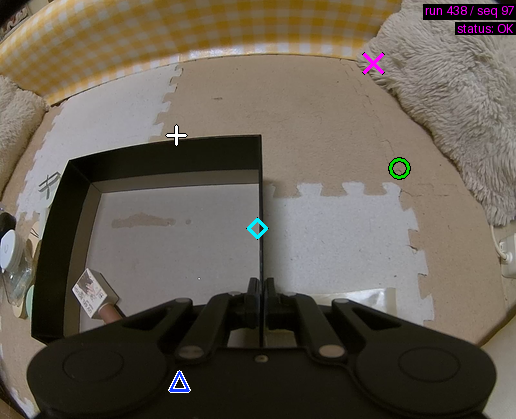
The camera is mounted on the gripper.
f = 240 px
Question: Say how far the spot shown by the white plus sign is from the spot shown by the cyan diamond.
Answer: Approximately 0.164 meters.

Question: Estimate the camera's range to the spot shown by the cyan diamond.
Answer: Approximately 0.215 meters.

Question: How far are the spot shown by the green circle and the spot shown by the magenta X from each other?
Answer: Approximately 0.206 meters.

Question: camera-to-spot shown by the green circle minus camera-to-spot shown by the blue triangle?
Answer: Approximately 0.202 meters.

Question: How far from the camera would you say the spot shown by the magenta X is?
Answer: Approximately 0.300 meters.

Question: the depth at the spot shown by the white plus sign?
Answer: Approximately 0.270 meters.

